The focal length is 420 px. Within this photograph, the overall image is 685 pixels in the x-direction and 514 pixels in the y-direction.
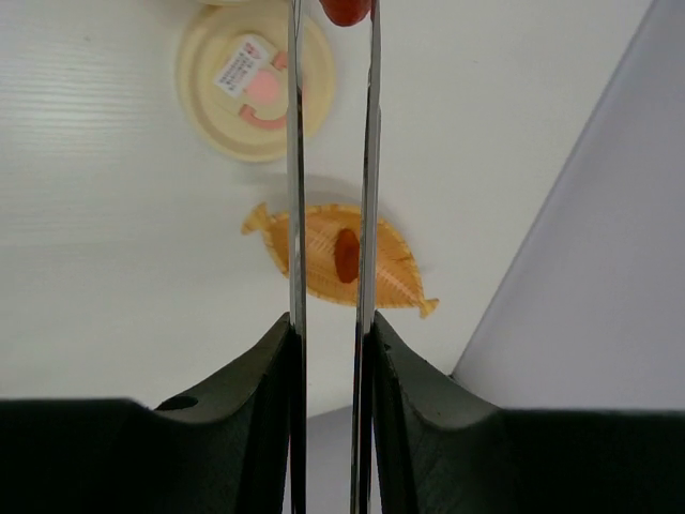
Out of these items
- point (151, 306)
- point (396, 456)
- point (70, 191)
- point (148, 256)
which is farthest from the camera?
point (151, 306)

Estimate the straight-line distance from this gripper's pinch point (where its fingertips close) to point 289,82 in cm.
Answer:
22.1

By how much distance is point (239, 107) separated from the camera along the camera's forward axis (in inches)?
12.01

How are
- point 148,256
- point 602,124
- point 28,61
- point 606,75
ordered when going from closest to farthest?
point 28,61, point 148,256, point 606,75, point 602,124

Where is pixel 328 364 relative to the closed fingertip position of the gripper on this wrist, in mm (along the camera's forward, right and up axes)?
(433, -16, -124)

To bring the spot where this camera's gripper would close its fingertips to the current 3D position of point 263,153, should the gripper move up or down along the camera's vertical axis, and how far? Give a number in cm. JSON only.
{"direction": "up", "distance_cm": 10.6}

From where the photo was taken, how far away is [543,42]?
0.421 meters

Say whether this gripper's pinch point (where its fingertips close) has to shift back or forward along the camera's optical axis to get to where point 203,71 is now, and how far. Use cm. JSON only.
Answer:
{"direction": "forward", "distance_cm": 13.3}

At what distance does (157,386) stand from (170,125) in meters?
0.291

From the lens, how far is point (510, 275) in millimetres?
668

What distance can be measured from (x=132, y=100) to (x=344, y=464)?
56.7 cm

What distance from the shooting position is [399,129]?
40.4 cm

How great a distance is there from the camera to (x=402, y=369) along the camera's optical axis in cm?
9.3

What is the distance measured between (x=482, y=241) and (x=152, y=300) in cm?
42.2

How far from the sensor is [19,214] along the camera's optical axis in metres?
0.296

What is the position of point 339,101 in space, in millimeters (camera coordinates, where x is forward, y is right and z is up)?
(357, -2, 136)

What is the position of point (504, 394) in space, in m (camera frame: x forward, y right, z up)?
(0.712, 0.277, -0.228)

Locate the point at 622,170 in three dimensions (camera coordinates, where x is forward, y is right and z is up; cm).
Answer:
(51.8, 35.0, 11.2)

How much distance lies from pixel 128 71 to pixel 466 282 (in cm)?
50.3

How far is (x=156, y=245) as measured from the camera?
359 mm

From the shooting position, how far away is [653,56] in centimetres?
47.7

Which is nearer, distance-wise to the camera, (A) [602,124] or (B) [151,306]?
(B) [151,306]

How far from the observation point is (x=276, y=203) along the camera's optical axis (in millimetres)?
390

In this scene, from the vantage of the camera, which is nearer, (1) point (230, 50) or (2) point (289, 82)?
(1) point (230, 50)

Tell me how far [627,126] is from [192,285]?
53.8cm

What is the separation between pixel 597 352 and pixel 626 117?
307 mm

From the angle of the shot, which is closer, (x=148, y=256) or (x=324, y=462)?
(x=148, y=256)
